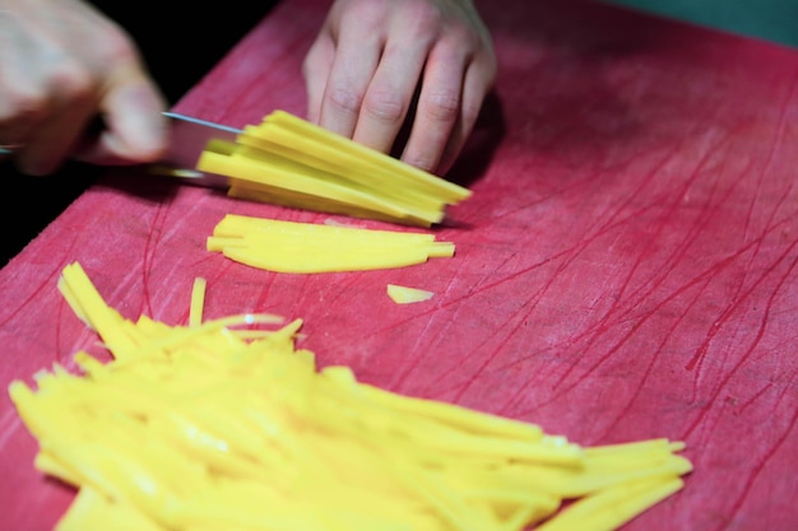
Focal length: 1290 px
The distance between the lens and the metal blade at (193, 149) is 566mm.
